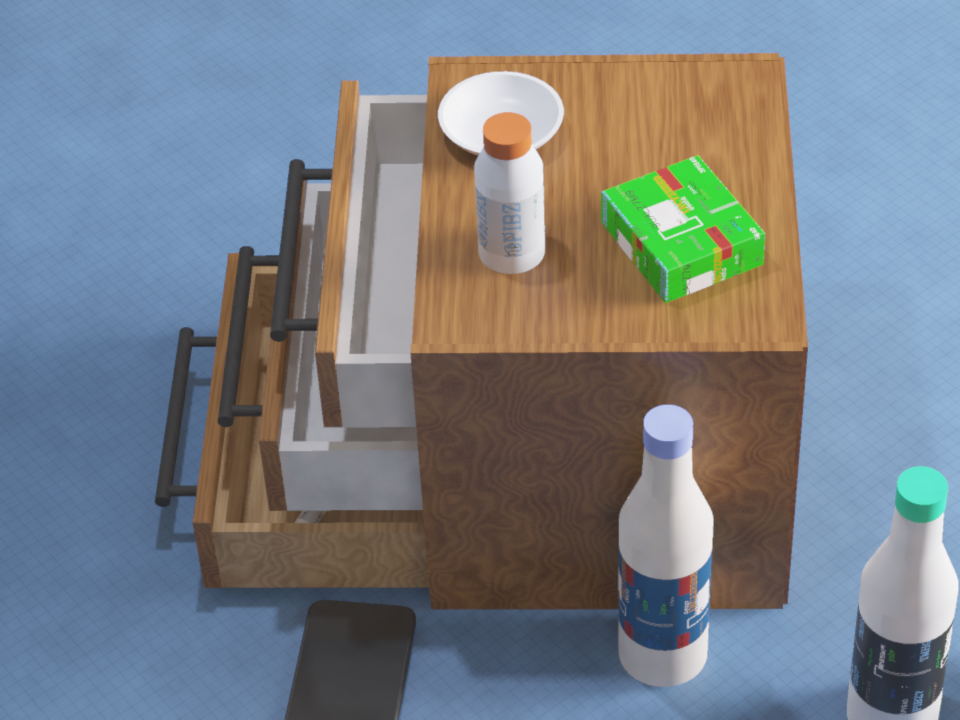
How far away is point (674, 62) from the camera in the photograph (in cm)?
179.7

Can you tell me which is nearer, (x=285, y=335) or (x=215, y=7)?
(x=285, y=335)

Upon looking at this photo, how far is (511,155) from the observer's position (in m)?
1.596

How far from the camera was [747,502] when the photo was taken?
5.611ft

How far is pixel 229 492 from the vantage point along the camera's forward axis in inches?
70.67

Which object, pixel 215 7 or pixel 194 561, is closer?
pixel 194 561

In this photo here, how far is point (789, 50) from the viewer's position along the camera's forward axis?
7.204 feet

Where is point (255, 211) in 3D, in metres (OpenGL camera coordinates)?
(-0.179, 0.118, -2.084)

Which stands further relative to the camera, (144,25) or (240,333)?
(144,25)

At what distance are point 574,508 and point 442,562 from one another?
10.6 cm

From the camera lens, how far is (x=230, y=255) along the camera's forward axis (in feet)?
6.345

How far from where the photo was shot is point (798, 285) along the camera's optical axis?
164.4 centimetres

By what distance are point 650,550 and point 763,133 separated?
0.298m

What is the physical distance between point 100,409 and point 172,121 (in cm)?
32.2

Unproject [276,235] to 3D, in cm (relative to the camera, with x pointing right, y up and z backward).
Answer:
(-16.1, 9.8, -206.4)

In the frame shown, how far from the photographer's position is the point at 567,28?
2.226 meters

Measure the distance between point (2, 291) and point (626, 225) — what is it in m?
0.602
